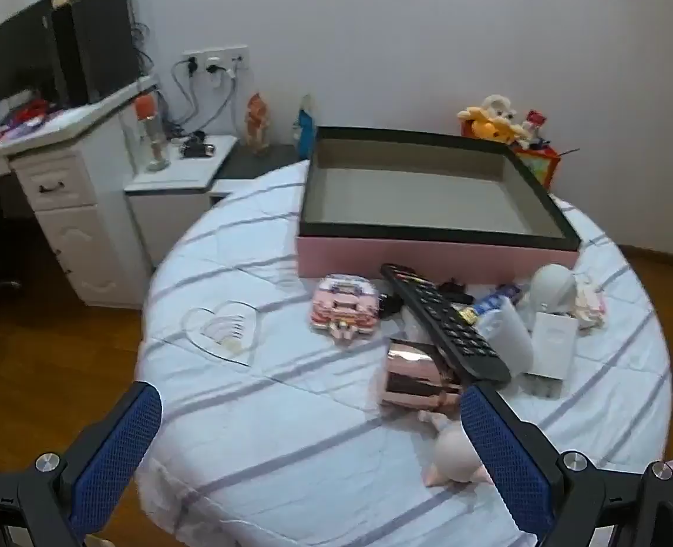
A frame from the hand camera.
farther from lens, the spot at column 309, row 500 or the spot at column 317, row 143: The spot at column 317, row 143
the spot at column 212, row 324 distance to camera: 11.9 inches
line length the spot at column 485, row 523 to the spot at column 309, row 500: 4.3 inches
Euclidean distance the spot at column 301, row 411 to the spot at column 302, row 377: 1.2 inches
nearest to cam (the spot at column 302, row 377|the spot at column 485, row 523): The spot at column 485, row 523
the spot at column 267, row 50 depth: 42.2 inches
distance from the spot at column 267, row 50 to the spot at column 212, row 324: 44.5 inches
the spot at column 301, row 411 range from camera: 9.3 inches
